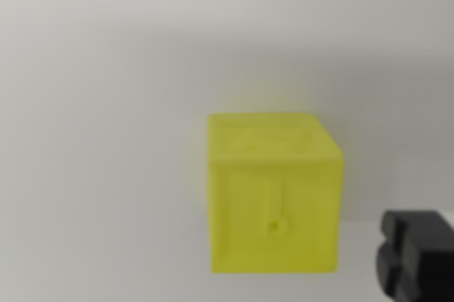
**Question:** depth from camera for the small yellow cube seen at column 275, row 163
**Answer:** 20.2 centimeters

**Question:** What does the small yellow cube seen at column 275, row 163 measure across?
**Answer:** 5.5 centimeters

